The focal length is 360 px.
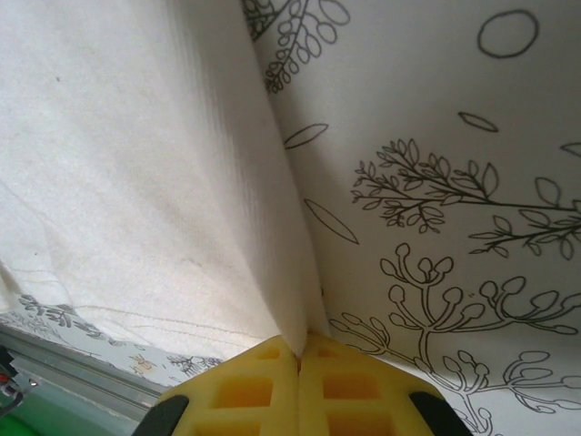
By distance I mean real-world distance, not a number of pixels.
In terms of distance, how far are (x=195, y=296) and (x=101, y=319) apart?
0.064 m

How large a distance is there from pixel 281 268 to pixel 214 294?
35mm

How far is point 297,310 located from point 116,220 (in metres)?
0.059

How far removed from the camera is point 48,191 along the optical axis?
11.0cm

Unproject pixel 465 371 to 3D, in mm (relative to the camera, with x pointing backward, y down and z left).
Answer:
(-81, 36, -40)

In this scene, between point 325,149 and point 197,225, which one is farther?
point 197,225

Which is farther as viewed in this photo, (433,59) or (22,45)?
(22,45)

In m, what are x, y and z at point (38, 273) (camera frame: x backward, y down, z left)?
(-0.152, 0.024, 0.109)

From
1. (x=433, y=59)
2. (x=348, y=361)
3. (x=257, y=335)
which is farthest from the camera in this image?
(x=257, y=335)

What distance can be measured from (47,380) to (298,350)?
32.2 cm

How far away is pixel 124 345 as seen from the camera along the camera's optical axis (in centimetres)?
17.2

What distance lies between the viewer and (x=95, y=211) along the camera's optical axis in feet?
0.341

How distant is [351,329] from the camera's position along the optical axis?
0.090 metres

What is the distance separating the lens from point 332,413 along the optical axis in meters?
0.058

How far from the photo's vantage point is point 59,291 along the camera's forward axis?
0.153m

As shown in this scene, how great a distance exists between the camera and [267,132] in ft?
0.211

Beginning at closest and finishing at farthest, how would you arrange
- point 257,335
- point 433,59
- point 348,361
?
point 433,59, point 348,361, point 257,335

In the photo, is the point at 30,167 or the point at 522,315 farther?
the point at 30,167

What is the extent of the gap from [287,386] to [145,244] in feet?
0.195

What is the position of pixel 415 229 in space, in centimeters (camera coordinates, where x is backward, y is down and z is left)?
(-6.5, 0.2, -2.3)

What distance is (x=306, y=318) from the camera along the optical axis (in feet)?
0.281

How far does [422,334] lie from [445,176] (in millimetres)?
41

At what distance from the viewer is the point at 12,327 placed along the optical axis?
0.833ft
